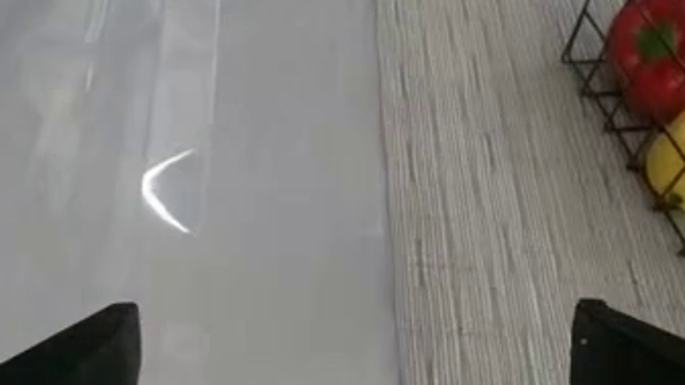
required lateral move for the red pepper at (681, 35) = Right
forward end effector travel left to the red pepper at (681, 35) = 24 cm
